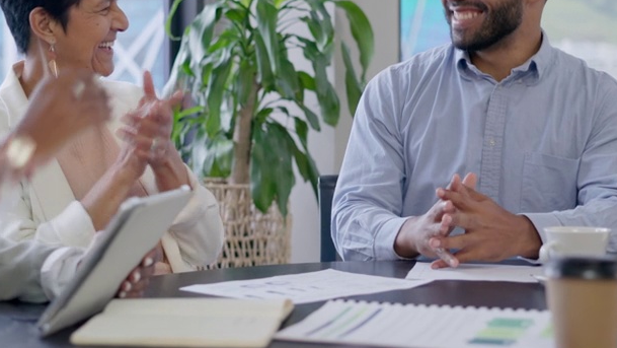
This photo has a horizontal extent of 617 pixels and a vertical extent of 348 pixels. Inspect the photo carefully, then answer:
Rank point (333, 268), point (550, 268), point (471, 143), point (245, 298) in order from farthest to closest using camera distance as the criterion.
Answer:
point (471, 143), point (333, 268), point (245, 298), point (550, 268)

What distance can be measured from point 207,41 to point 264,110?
1.13 ft

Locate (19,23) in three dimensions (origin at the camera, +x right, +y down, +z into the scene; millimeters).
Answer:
(-702, -366, 2547)

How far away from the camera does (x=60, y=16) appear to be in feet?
8.31

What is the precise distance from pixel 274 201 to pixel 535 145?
1.67 meters

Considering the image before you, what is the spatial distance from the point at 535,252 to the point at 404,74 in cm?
75

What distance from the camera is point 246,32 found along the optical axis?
13.4ft

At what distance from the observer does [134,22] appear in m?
4.81

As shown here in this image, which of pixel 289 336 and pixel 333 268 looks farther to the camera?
pixel 333 268

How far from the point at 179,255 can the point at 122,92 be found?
48 centimetres

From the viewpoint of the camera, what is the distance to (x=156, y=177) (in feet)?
7.41

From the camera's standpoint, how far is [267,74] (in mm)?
4007

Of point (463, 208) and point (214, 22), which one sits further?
point (214, 22)

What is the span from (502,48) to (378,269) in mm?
1007

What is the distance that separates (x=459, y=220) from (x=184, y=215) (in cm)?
58

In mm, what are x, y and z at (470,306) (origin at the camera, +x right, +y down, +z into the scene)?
(222, 183, 1534)

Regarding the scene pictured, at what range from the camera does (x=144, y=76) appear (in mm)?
2108

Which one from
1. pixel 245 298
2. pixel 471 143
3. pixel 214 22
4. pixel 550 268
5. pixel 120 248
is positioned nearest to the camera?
pixel 550 268

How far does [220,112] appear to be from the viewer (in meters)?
4.04

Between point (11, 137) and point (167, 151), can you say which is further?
point (167, 151)

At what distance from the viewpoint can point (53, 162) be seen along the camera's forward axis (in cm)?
232

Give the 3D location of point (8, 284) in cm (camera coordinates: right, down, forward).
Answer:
(-46, 17, 163)

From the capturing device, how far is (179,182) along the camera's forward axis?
7.40 ft
